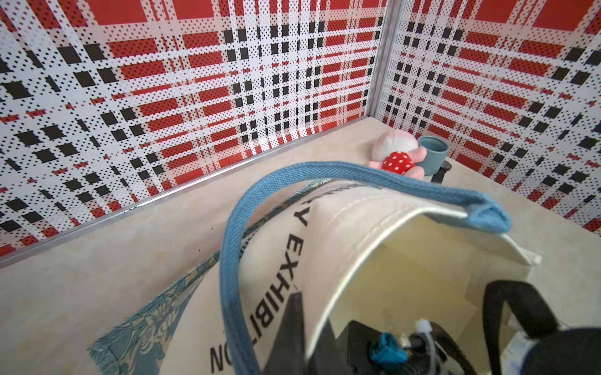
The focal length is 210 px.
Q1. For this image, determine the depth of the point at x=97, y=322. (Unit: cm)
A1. 31.7 cm

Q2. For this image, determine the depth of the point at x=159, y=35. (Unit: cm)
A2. 37.8 cm

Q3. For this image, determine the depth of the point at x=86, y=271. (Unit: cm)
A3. 37.5 cm

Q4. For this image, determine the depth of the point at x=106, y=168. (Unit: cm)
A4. 44.4 cm

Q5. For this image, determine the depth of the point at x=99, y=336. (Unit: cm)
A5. 30.4 cm

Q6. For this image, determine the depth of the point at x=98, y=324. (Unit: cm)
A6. 31.5 cm

